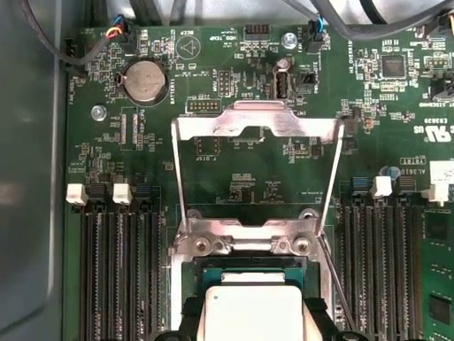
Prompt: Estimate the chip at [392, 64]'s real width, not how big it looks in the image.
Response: About 1.1cm.

